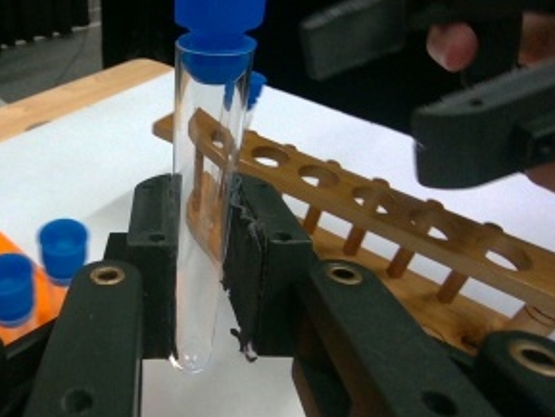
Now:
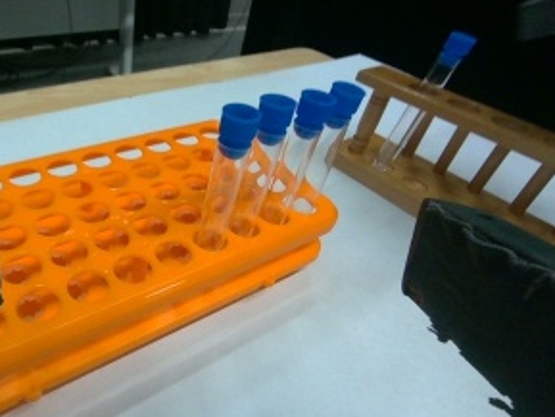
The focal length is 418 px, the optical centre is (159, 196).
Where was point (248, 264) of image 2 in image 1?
out of view
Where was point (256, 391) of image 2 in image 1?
out of view
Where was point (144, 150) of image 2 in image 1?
out of view
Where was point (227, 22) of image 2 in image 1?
[89, 18]
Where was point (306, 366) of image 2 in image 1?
out of view
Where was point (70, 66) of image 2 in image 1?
out of view
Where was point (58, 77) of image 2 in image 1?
out of view
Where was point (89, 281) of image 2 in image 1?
out of view
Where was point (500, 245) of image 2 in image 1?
on the gripper
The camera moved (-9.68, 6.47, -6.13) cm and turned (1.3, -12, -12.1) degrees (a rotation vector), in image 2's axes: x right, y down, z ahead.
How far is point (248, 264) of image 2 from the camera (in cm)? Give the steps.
Same point in image 1: out of view, so can't triangulate
Depth ≈ 21.5 cm
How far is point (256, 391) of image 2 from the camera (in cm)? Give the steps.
Same point in image 1: out of view, so can't triangulate
Depth ≈ 20.2 cm
